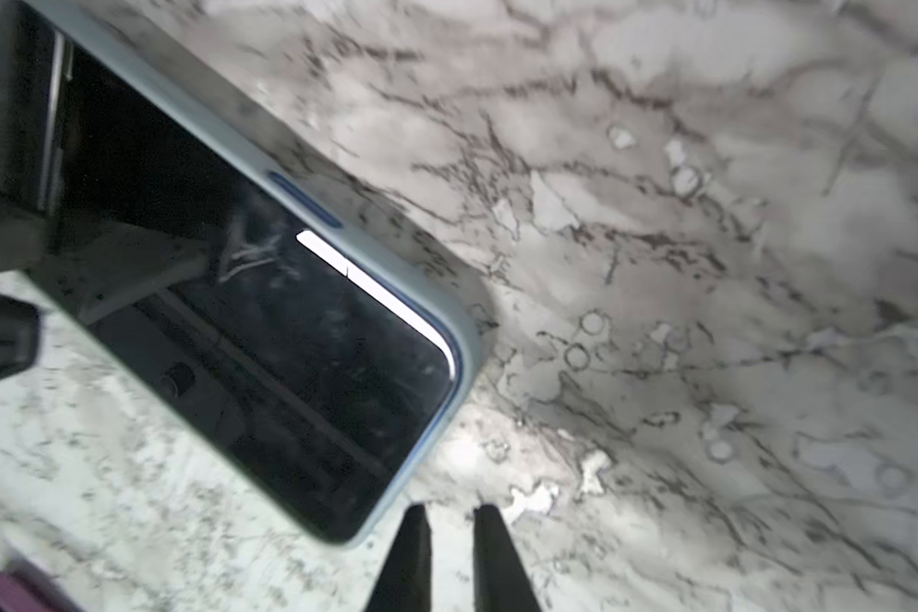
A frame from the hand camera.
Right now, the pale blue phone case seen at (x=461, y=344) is 34 millimetres from the gripper tips.
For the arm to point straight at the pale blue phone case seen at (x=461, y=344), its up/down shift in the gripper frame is 22 millimetres up.
